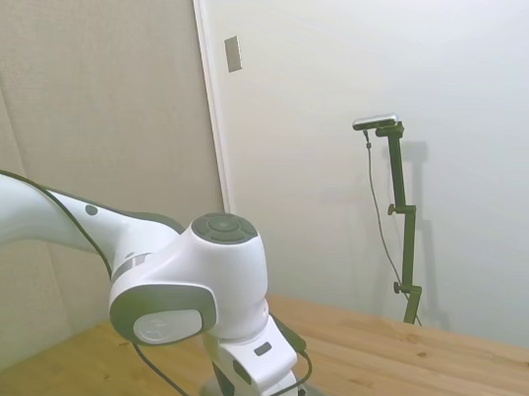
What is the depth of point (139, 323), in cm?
39.1
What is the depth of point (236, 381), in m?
0.524
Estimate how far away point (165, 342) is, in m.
0.409
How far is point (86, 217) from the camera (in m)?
0.447
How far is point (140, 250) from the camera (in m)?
0.437
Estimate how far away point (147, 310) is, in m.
0.382
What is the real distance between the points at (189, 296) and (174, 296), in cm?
1.5
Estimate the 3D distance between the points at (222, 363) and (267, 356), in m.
0.118
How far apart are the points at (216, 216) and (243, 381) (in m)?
0.228
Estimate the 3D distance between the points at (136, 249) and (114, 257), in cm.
5.5
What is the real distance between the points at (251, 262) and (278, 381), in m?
0.154
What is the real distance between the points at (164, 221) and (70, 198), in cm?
11.3
